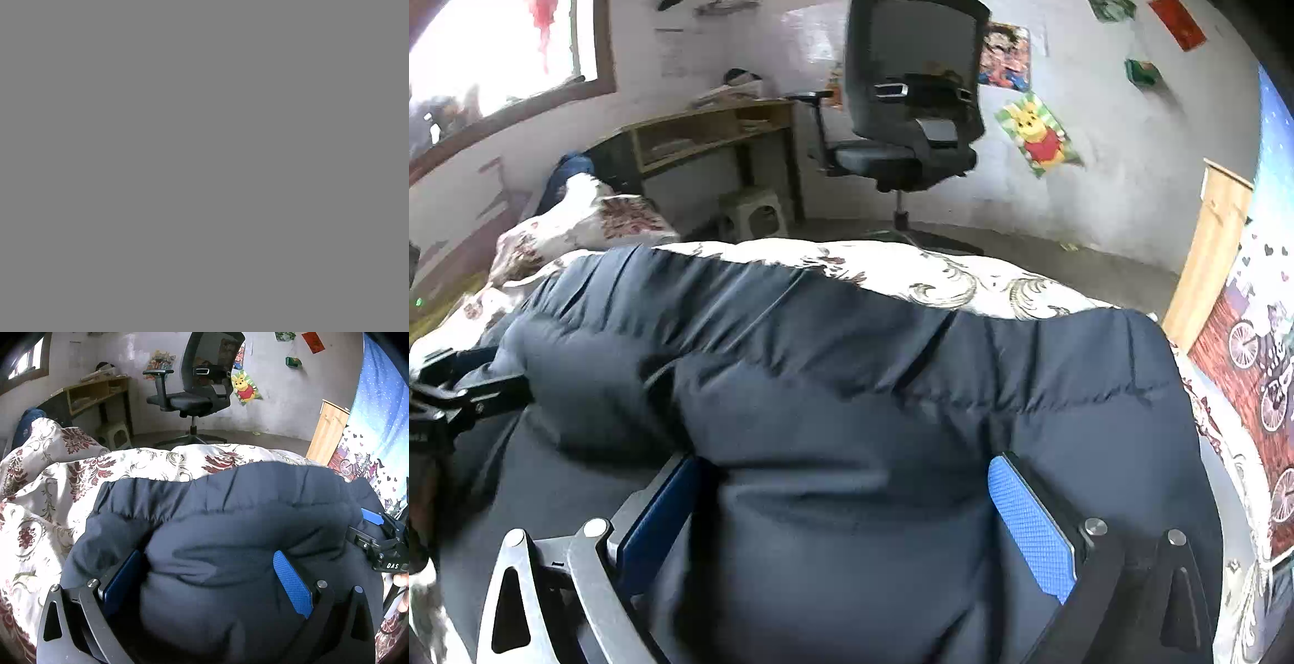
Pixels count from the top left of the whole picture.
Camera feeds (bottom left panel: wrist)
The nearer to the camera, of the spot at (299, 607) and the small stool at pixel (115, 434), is the spot at (299, 607).
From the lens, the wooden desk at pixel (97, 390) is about 23.5 in away.
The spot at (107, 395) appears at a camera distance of 28.7 in.
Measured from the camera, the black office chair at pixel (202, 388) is 26.1 in away.
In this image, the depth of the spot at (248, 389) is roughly 52.7 in.
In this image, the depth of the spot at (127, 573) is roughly 3.3 in.
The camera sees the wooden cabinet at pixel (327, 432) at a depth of 35.1 in.
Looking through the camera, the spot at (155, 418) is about 57.3 in away.
